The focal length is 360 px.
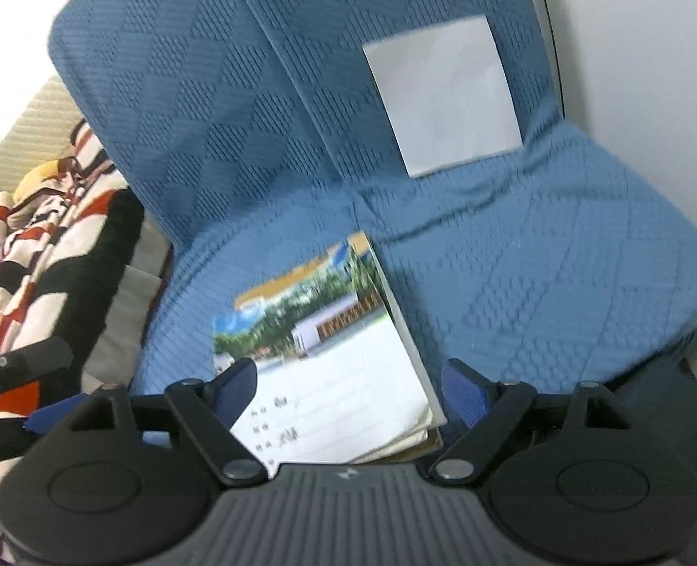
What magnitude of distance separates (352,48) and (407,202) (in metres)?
0.20

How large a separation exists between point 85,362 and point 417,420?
429mm

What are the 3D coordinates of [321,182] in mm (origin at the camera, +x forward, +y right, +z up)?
(523, -41, 149)

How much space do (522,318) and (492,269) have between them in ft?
0.21

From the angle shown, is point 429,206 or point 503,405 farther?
point 429,206

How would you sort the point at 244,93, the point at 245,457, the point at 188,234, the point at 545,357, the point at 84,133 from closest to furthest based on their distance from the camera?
the point at 245,457 → the point at 545,357 → the point at 244,93 → the point at 188,234 → the point at 84,133

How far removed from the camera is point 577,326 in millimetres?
253

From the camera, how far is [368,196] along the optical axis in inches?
18.70

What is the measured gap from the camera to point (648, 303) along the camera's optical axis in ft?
0.75

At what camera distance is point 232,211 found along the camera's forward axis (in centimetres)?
57.2

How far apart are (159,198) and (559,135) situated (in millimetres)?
619

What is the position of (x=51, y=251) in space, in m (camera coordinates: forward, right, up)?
(0.508, -0.553, 0.059)

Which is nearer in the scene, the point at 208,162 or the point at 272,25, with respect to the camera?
the point at 272,25

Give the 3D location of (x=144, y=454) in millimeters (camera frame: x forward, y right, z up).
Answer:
(55, -38, -32)

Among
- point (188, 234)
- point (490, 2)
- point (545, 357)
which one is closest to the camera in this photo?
point (545, 357)

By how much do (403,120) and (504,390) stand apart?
40.2 centimetres

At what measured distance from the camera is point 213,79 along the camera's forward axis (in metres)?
0.42

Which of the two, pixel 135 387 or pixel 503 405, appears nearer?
pixel 503 405

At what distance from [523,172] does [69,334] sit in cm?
62.4

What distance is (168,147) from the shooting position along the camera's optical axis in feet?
1.58

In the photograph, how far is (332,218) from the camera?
478mm

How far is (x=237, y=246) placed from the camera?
0.54 meters

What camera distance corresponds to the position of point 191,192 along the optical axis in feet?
1.77
